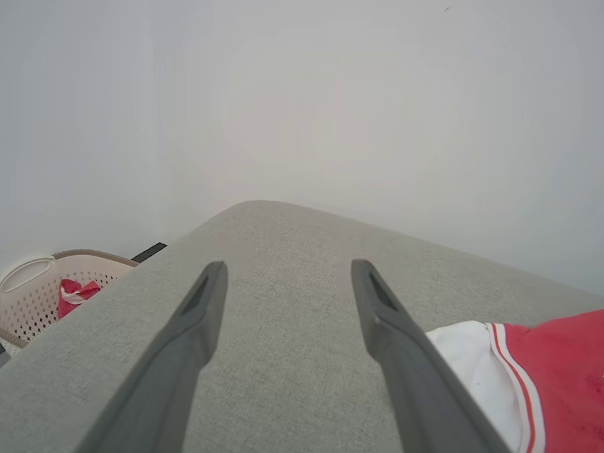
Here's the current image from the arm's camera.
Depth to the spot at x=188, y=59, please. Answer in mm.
Depth: 644 millimetres.

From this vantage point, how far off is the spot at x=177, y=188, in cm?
Estimated at 82.3 centimetres.

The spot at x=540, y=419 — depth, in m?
About 0.223 metres.

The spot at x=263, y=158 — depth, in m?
0.702 metres, roughly.

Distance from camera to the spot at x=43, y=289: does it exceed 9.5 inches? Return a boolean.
True

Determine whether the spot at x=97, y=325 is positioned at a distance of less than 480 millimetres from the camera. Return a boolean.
True

